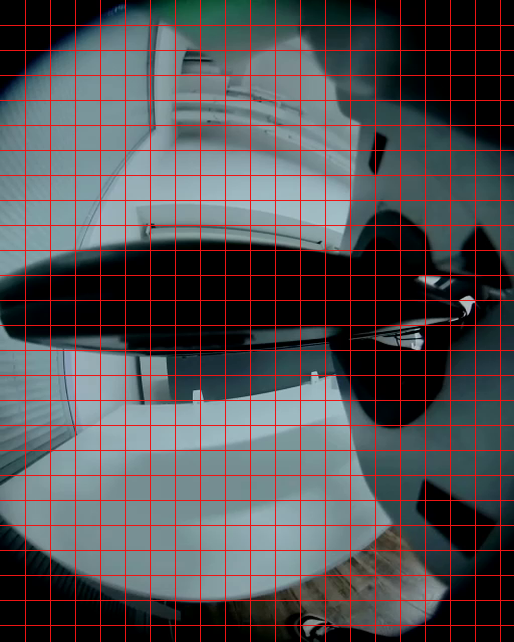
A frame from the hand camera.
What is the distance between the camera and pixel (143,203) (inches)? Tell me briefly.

The z-distance from the camera to pixel (143,203) is 24.5 inches.

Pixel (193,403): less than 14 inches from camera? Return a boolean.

false

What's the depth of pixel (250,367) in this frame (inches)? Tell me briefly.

Pixel (250,367) sits 24.2 inches from the camera.

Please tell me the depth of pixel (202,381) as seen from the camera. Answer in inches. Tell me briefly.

From the viewpoint of this photo, pixel (202,381) is 21.8 inches away.

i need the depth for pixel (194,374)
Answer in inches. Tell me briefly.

In camera coordinates, pixel (194,374) has a depth of 21.7 inches.

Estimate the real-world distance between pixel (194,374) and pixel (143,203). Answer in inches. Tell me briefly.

Measured point to point, pixel (194,374) and pixel (143,203) are 39.0 inches apart.

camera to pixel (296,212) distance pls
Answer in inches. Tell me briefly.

From the lens, pixel (296,212) is about 36.2 inches away.

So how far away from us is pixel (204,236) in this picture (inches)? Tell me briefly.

The camera sees pixel (204,236) at a depth of 34.6 inches.

